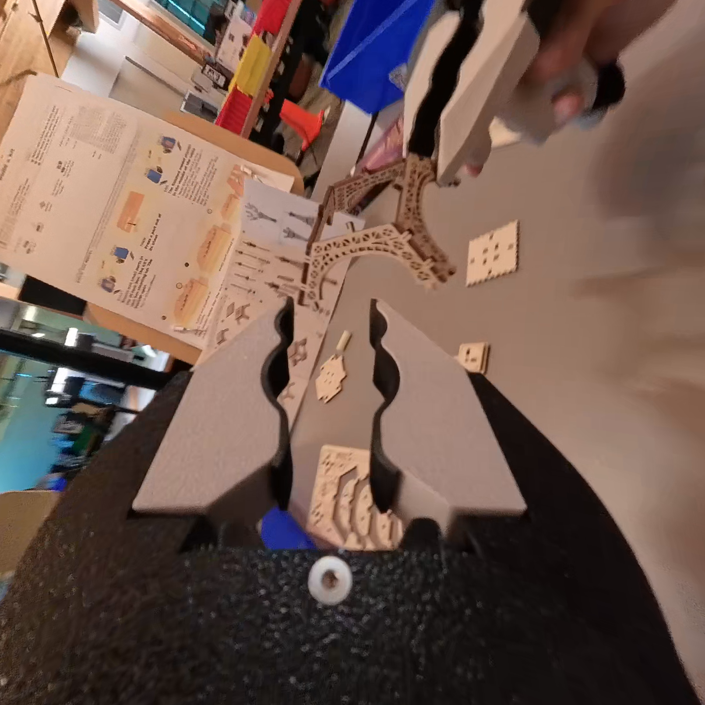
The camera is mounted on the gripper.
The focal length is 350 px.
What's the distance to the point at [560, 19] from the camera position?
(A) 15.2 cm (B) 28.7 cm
A
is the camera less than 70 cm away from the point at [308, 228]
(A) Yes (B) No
A
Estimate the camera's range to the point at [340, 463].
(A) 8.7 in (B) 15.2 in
B
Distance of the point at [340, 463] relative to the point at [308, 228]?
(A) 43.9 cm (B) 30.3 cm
B
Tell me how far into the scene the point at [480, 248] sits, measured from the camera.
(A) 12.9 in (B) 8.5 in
A
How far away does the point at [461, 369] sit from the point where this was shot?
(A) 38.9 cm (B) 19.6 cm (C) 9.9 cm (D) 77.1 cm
C
